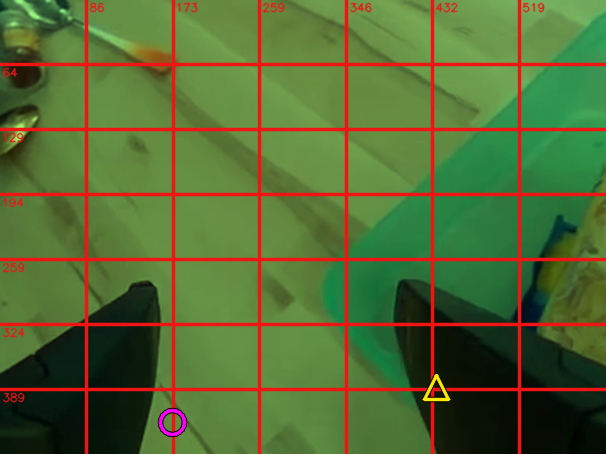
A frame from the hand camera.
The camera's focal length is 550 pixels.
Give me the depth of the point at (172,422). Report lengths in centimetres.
28.6 cm
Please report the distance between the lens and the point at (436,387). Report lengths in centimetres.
10.3 cm
